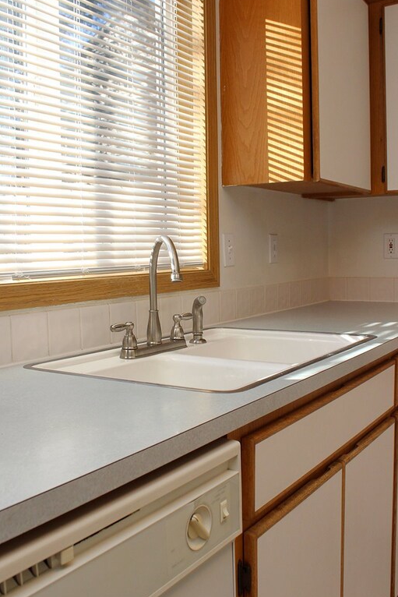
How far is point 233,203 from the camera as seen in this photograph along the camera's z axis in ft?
7.88

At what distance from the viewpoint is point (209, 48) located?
2.24m

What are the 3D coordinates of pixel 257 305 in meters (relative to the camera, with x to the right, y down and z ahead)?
(0.23, 0.03, 2.56)

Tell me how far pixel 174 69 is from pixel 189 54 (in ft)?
0.39

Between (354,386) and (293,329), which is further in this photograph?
(293,329)

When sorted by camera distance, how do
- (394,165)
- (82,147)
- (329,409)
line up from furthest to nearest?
(394,165)
(82,147)
(329,409)

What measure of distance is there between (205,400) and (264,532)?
28 cm

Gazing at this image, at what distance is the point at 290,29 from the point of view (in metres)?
2.13

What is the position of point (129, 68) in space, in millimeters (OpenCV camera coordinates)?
(-203, -675, 1899)

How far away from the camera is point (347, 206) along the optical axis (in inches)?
126

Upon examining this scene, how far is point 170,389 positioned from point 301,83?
132cm

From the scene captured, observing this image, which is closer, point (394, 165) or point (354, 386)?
point (354, 386)

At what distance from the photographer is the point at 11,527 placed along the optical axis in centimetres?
67

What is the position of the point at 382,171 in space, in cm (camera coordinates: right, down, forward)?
(78, -54, 278)

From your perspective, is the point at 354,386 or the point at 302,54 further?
the point at 302,54

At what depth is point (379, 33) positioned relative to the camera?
2.72 m

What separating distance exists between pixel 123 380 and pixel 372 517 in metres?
0.90

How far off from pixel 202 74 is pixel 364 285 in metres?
1.42

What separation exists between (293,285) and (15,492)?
89.2 inches

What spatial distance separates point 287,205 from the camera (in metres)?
2.83

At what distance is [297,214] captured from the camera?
9.57 feet

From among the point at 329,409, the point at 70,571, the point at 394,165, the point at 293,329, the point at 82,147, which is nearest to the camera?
the point at 70,571

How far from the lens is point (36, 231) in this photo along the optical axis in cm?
159
